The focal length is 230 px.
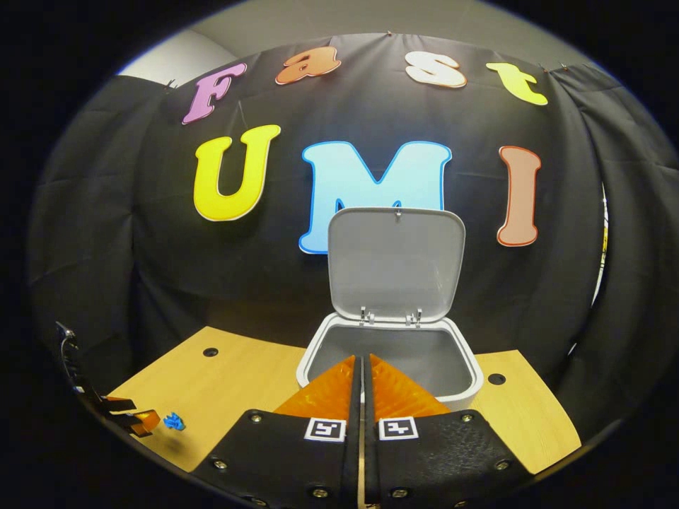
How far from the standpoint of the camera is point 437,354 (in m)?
0.315

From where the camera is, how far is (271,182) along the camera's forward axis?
52.5 centimetres

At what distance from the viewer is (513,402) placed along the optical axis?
29.4cm

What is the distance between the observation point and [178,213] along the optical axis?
0.603 m

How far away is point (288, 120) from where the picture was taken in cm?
49.5

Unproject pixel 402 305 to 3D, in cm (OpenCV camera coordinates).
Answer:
(9.3, 8.7, 32.1)

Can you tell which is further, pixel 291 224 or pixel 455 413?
pixel 291 224

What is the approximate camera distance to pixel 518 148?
0.383 meters

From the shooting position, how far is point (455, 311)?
1.693 ft

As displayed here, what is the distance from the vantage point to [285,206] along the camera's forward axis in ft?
1.733

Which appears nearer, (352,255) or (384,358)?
(352,255)

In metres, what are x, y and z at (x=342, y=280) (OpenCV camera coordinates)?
(0.004, 0.043, 0.328)

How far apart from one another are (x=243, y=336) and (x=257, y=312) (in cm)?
15.1

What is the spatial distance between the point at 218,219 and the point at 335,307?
43.5 cm

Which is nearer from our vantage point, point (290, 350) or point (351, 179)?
point (351, 179)

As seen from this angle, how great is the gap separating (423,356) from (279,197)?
0.500 metres

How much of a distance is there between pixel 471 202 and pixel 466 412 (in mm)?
510

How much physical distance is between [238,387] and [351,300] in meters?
0.411

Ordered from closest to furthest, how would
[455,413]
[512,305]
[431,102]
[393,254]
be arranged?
[455,413], [393,254], [431,102], [512,305]

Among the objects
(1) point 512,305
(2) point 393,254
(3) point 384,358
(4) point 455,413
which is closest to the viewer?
(4) point 455,413

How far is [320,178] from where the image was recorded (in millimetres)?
493

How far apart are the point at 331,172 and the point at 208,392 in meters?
0.675

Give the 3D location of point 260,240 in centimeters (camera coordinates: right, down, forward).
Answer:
(-20.4, -4.3, 56.0)
